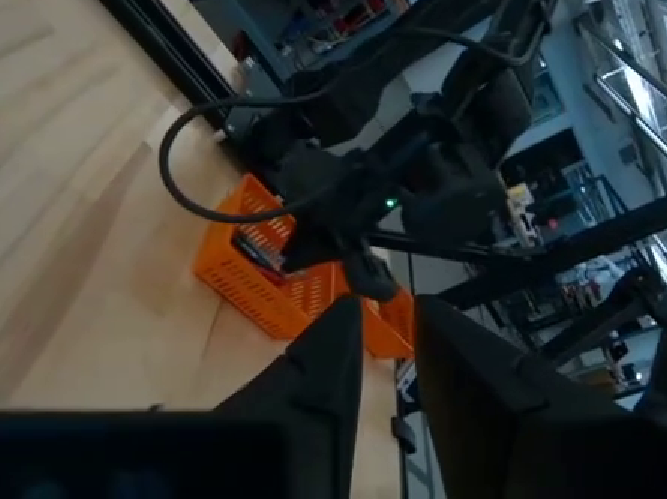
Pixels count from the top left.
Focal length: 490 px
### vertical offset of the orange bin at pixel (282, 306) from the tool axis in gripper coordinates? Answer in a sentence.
It's 17.2 cm down in the gripper's frame.

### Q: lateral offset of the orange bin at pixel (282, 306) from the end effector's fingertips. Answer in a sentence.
My estimate is 7.5 cm left.

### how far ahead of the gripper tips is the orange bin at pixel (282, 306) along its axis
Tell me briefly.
32.2 cm in the pointing direction.

